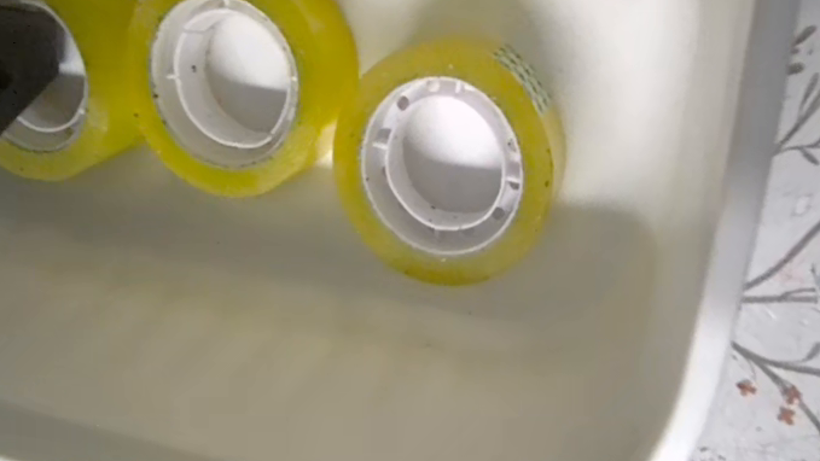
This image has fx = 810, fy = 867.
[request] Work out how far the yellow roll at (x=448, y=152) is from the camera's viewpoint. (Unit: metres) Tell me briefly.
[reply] That's 0.189 m.
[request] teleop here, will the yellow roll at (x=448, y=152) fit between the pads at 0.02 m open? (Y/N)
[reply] N
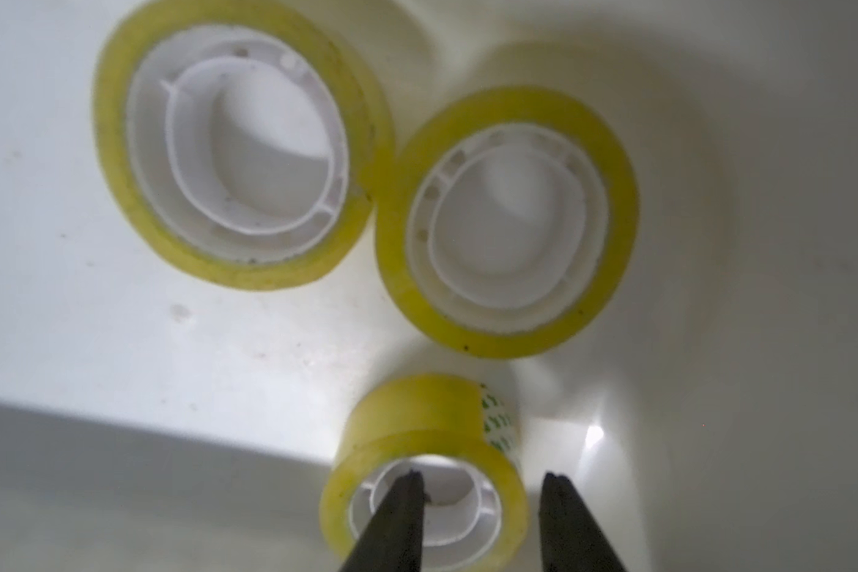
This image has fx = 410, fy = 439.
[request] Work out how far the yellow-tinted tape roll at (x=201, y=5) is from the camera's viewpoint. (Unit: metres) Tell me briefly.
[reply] That's 0.061 m.
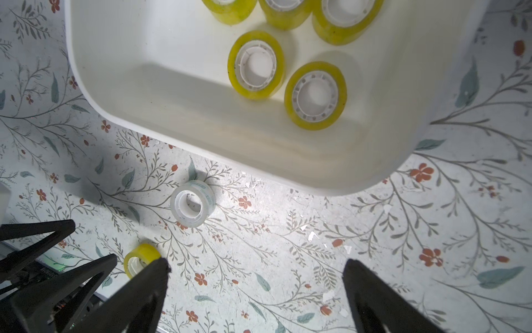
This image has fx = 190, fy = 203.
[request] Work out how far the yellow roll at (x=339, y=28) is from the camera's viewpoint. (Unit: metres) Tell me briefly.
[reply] That's 0.136 m.
